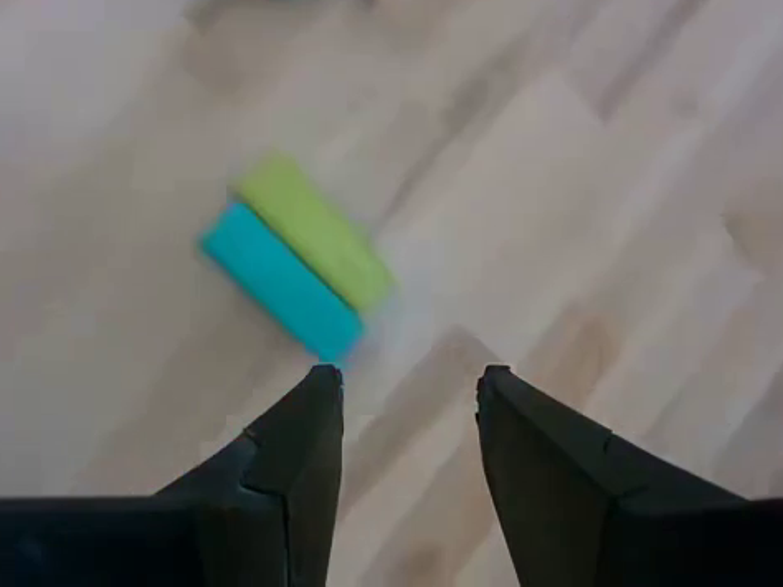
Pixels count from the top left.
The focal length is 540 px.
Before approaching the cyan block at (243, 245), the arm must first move 5.9 centimetres to the left and 0.0 centimetres up.
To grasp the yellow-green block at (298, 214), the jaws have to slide left.
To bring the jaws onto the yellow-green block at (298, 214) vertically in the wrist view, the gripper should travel 1.1 centimetres up.
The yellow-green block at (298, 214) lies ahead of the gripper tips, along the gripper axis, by 12.3 centimetres.
